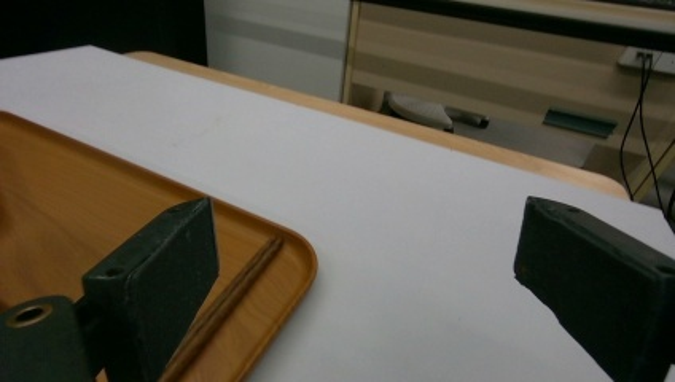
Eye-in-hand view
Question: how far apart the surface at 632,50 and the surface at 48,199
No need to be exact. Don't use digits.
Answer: one hundred thirty-eight centimetres

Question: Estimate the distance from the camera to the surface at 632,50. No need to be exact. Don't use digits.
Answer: one hundred centimetres

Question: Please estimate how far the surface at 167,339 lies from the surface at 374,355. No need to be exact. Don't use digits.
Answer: thirteen centimetres

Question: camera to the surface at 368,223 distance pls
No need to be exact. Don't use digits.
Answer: twenty-six centimetres

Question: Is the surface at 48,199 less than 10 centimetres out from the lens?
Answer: no

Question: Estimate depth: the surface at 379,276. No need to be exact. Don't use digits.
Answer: twenty-two centimetres

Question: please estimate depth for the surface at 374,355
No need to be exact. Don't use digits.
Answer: eighteen centimetres

